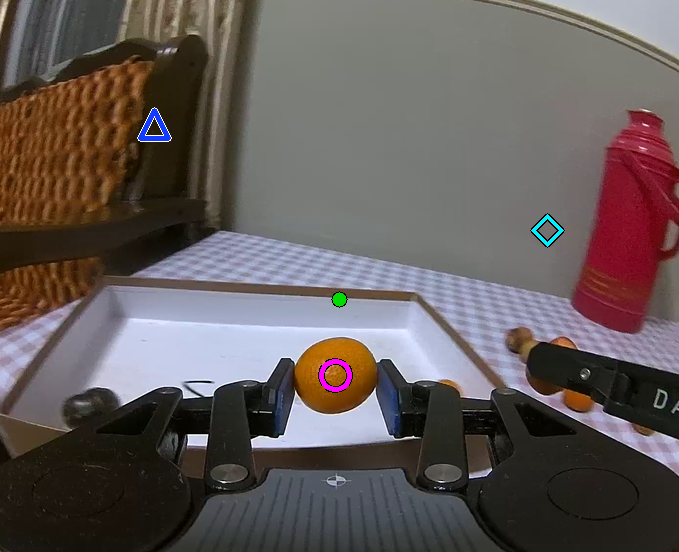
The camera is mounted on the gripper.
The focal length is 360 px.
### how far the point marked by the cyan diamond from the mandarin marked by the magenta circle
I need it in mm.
607

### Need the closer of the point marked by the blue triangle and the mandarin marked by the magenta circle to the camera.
mandarin marked by the magenta circle

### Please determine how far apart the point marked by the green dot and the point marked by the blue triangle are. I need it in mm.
468

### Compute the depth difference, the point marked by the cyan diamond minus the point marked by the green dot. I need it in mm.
227

